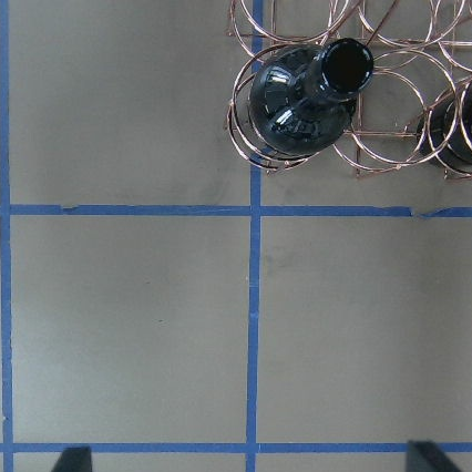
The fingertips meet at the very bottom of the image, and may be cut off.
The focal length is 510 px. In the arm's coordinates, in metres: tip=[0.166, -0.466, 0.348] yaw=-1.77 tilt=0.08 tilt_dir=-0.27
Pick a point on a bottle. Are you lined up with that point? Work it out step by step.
Bottle: pixel (305, 89)
Where the gripper would land: (219, 319)
Gap right in the picture ≈ 0.046 m
Gap up in the picture ≈ 0.157 m
Picture right, in the arm's axes = (cos(yaw), sin(yaw)) = (cos(-1.77), sin(-1.77)) = (-0.198, -0.980)
Picture up, in the arm's axes = (-sin(yaw), cos(yaw)) = (0.980, -0.198)
Move = gap right × picture right + gap up × picture up = 0.046 × (-0.198, -0.980) + 0.157 × (0.980, -0.198) = (0.145, -0.076) m
Goal = tip + move = (0.166, -0.466) + (0.145, -0.076) = (0.311, -0.542) m
Distance to move = √(0.145² + (-0.076)²) = 0.164 m
Lined up (within 0.02 m)? 0.164 ≥ 0.02, so no
